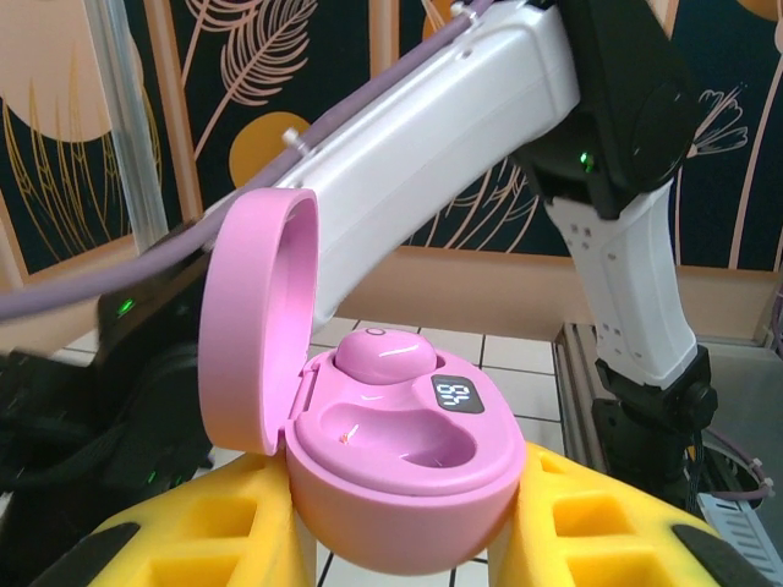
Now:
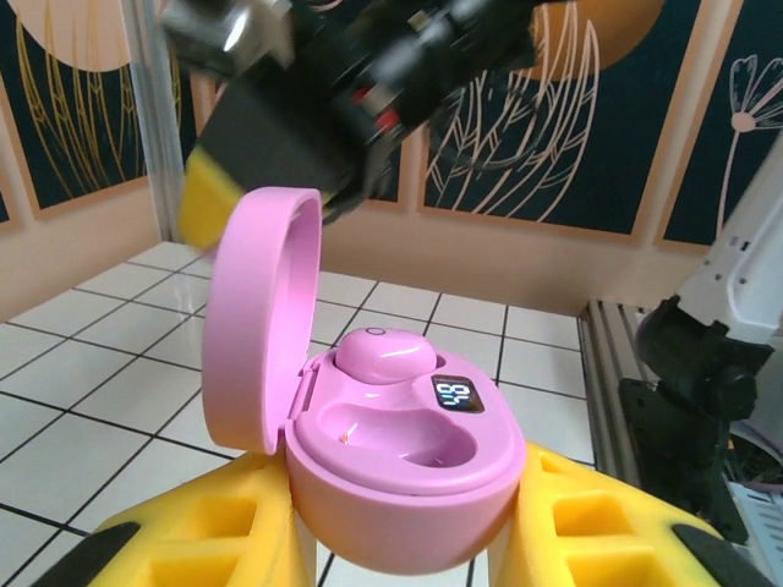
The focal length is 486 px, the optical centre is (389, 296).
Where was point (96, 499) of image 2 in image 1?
hidden
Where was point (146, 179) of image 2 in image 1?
[131, 236]
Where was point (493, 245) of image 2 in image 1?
[467, 277]
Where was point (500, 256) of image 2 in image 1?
[475, 287]
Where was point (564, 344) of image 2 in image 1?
[539, 369]
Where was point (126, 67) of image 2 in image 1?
[108, 135]
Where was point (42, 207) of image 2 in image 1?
[30, 272]
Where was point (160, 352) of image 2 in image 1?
hidden
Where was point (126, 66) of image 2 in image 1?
[108, 134]
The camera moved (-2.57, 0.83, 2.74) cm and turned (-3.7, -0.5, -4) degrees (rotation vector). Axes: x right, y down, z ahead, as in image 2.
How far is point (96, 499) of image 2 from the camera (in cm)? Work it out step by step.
Match in image 1: hidden, so can't triangulate
Depth by eye ≈ 38.3 cm
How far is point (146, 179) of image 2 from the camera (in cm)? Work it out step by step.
Match in image 1: (131, 236)
Lens distortion: small
With the camera's turn undone = (131, 236) rotated by (3.7, 0.5, 4) degrees = (139, 186)
Parallax in x = 139 − 146 = -7 px, too small to triangulate
Depth by eye ≈ 81.3 cm
